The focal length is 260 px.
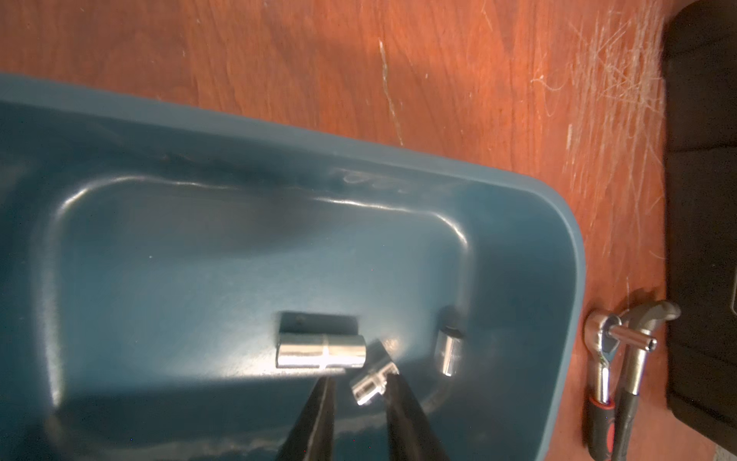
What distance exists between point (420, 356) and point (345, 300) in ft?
0.218

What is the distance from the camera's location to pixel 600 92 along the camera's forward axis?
0.630 ft

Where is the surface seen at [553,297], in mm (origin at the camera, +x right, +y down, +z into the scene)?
(93, 29, 127)

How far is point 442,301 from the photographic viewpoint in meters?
0.176

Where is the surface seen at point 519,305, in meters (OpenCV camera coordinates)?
(0.086, 0.037, 0.143)

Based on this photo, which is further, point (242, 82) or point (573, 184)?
point (573, 184)

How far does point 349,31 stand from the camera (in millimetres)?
136

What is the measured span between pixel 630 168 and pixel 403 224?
209 millimetres

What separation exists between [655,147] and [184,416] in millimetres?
388

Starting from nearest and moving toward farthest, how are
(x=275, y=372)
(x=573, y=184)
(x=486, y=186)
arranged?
(x=486, y=186)
(x=275, y=372)
(x=573, y=184)

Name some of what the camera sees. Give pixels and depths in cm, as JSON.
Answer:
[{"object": "small socket", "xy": [370, 385], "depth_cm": 16.1}, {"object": "long socket", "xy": [321, 357], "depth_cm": 14.6}]

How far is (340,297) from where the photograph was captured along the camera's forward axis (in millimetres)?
155

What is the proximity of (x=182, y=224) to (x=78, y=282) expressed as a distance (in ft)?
0.160

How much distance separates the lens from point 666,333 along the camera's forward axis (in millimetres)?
266

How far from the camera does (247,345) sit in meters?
0.143

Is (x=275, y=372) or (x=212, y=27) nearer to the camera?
(x=212, y=27)

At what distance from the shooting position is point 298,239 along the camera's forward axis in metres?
0.143

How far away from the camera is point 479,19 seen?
0.512ft
